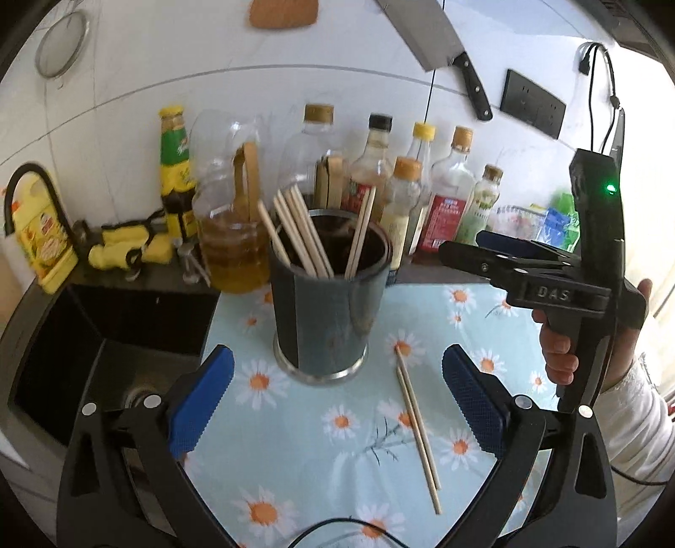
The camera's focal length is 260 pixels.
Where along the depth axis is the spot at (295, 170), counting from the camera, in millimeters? 287 millimeters
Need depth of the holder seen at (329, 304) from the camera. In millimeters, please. 196 millimeters
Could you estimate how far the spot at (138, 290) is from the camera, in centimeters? 35.1 centimeters
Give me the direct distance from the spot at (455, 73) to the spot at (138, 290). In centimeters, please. 63.2 centimeters
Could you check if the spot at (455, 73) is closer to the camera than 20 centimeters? no
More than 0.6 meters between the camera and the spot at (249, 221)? no
